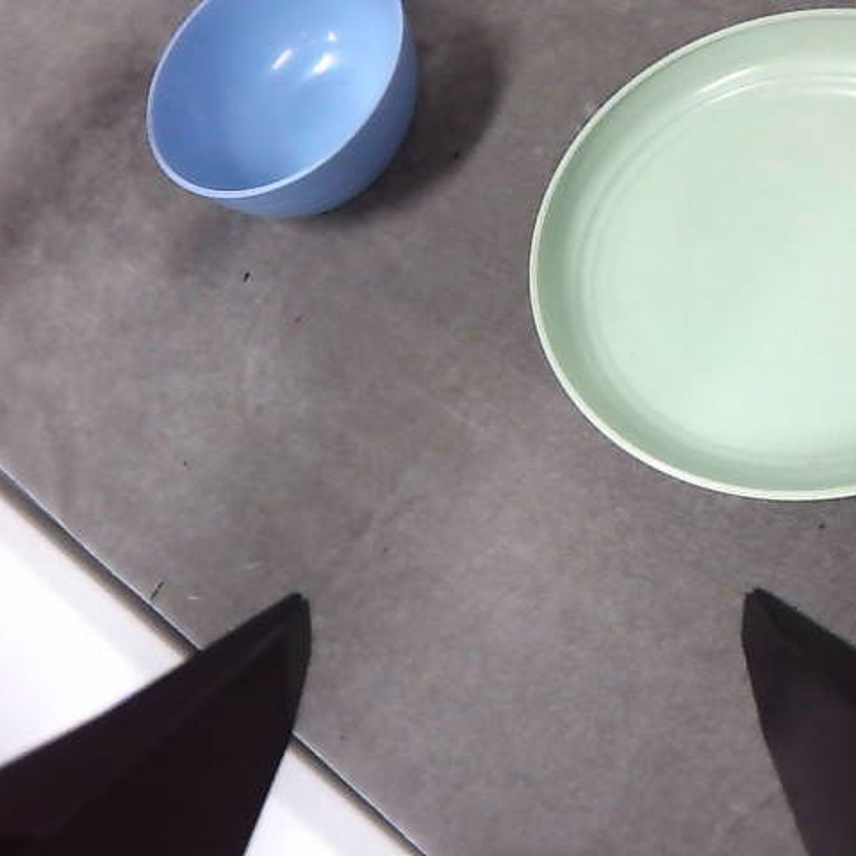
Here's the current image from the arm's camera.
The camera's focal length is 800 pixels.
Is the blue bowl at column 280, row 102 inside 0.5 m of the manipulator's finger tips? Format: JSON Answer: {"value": true}
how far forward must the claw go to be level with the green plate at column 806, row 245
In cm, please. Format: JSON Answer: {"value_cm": 22}
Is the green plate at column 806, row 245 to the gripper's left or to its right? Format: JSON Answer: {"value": "right"}
